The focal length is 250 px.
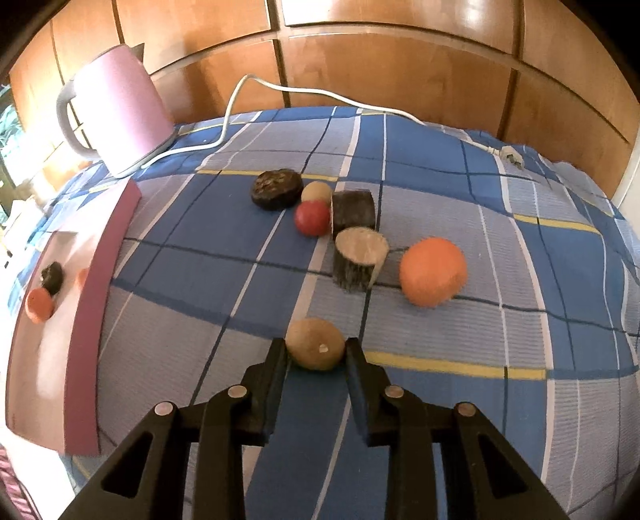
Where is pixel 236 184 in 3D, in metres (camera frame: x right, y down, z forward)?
(-0.077, -0.093, 0.221)

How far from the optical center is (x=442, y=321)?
129mm

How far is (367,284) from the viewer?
0.140 metres

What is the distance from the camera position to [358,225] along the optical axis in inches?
5.78

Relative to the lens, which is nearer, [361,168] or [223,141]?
[361,168]

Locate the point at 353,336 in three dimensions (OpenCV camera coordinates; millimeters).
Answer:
(21, 31, 128)

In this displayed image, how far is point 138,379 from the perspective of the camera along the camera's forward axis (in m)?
0.115

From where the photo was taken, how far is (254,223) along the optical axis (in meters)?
0.186

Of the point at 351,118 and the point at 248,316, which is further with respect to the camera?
the point at 351,118

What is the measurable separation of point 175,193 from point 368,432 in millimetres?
272

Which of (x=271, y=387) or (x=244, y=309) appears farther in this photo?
(x=244, y=309)

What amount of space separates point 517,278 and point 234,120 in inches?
17.35

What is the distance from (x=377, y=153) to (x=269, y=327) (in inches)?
8.45

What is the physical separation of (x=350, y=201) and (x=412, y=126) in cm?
19.2

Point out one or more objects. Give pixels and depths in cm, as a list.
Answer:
- brown potato-like fruit (315, 349): 10.5 cm
- small tan fruit (316, 192): 17.5 cm
- dark round fruit (276, 189): 18.0 cm
- red fruit (312, 217): 16.1 cm

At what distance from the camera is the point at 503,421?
3.43 inches

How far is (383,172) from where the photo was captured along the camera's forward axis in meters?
0.215

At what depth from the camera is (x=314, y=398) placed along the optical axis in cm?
11.0
